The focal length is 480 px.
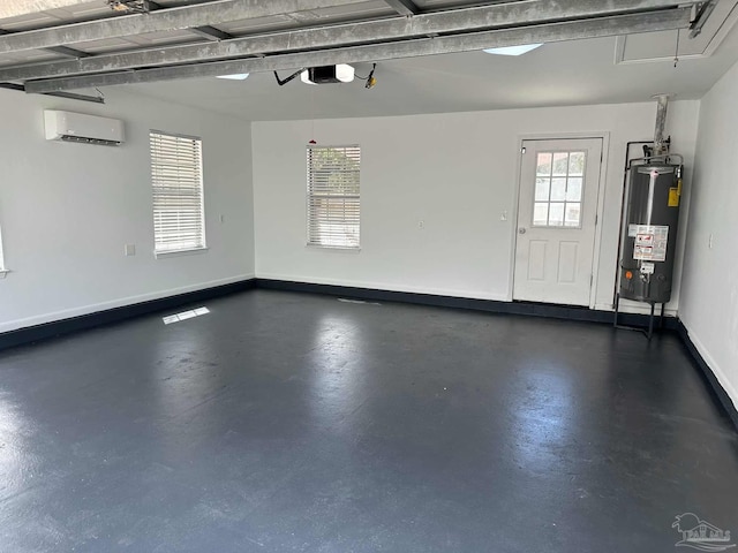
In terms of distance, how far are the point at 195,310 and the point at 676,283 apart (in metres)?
5.49

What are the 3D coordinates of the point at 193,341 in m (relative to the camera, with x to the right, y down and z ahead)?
(-1.68, 0.62, 4.59)

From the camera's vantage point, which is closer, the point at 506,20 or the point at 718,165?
the point at 506,20

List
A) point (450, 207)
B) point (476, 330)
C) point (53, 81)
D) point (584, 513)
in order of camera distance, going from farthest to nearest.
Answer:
point (450, 207) → point (476, 330) → point (53, 81) → point (584, 513)

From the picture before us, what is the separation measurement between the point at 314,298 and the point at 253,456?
13.7ft

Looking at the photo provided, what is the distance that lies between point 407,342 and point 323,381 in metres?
1.31

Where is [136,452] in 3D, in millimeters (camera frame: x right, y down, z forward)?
(-1258, 952, 2598)

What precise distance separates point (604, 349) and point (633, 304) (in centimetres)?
121

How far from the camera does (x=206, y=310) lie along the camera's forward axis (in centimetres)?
586

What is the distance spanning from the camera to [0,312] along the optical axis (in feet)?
14.0

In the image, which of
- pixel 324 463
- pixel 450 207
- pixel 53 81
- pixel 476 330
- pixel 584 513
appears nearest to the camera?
pixel 584 513

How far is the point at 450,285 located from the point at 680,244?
259 cm

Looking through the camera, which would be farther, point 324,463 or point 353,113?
point 353,113

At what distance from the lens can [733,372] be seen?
10.3ft

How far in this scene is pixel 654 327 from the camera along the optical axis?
5242mm

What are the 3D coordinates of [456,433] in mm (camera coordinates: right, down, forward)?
(519, 938, 2857)

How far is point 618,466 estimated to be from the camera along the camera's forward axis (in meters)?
2.52

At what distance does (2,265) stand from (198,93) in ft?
8.14

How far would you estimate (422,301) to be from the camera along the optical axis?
21.1ft

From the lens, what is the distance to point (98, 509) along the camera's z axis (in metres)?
2.12

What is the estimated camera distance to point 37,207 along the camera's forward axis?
14.7 feet

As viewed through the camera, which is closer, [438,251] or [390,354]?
[390,354]

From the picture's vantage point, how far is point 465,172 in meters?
6.00
